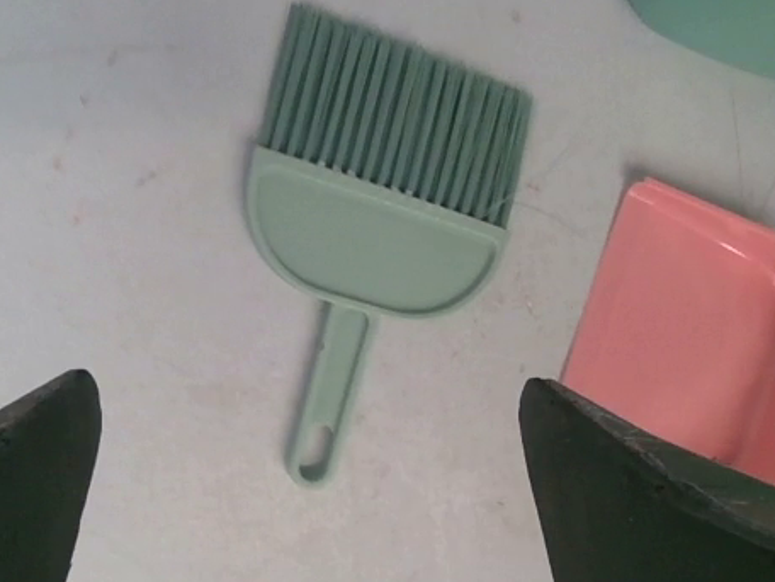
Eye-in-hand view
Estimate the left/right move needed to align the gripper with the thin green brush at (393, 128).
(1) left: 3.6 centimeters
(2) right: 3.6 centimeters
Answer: (2)
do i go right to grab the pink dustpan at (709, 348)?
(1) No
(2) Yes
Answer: (2)
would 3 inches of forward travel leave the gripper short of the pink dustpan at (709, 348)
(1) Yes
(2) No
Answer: (1)
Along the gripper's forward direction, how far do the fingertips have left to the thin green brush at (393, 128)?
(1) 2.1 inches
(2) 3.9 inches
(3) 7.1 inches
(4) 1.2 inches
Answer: (3)
